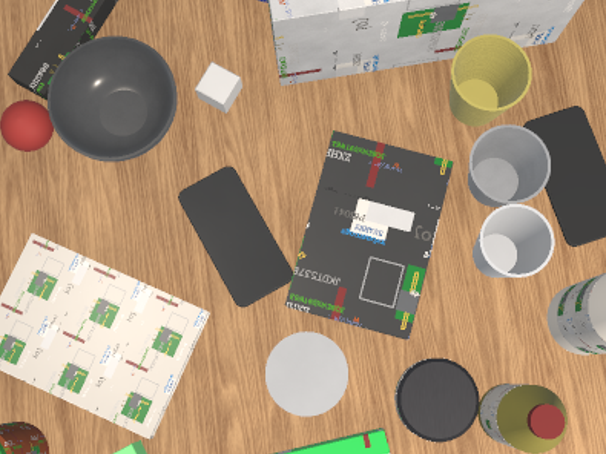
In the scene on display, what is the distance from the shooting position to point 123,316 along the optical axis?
0.953m

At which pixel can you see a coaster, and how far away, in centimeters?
(306, 373), 95.7 centimeters

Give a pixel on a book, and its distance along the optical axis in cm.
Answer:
[91,336], 95.0 cm

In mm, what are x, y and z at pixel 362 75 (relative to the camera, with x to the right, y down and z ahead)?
(68, -172, 1014)

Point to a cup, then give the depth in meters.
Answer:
(508,166), 0.990 meters

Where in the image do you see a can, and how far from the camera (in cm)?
(436, 399), 92.0 cm

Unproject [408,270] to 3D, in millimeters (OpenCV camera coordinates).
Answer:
(112, 46, 949)

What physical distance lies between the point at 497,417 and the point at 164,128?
446 mm

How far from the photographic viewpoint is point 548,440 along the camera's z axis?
31.89 inches

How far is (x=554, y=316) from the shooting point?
36.81 inches

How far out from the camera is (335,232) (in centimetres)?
95.8

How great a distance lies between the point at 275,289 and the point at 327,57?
254 mm

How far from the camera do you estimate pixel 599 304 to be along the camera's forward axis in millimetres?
786

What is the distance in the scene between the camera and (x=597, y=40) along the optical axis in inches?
40.01

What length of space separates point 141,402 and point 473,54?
50.6 cm

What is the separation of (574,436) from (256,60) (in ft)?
1.762

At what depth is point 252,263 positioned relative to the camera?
3.192 ft

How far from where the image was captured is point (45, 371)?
945 mm
